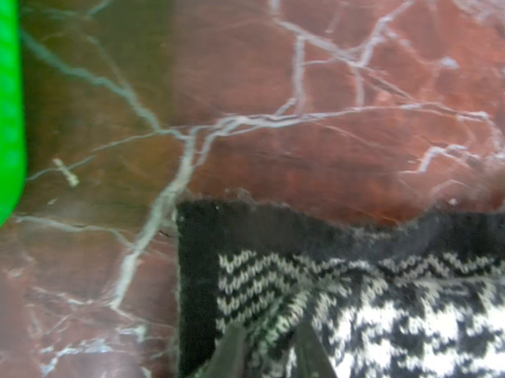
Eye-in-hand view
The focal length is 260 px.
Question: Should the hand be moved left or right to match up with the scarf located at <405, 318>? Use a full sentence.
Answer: Relative to the end effector, the scarf located at <405, 318> falls on the right.

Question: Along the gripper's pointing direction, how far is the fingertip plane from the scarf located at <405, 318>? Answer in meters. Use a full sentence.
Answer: Ignoring sideways offset, the scarf located at <405, 318> is ahead of the fingertips along the gripper's pointing direction by 0.022 meters.

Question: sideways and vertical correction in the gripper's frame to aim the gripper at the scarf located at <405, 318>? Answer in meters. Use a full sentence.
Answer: Move the gripper 0.064 meters to the right and 0.020 meters down.

